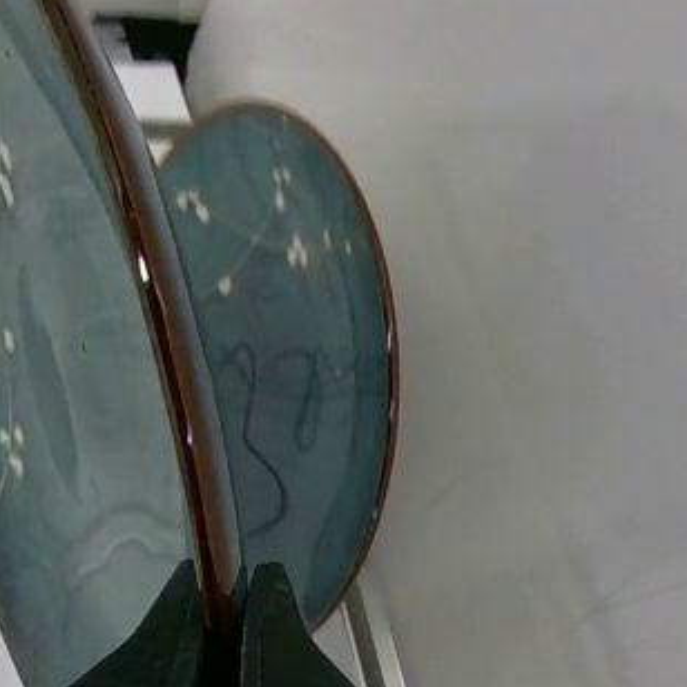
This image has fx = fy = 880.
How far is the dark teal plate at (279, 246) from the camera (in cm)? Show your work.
Actual size ≈ 17.1 cm
Edge pixels: (247, 106), (351, 578)
Size in the image = √((351 − 247)² + (578 − 106)²) = 483 px
Distance = focal length × actual size / size in the image = 880 × 17.1 / 483 = 31.2 cm
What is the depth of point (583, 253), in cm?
29.7
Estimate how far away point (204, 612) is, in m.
0.116
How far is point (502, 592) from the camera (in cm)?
36.8
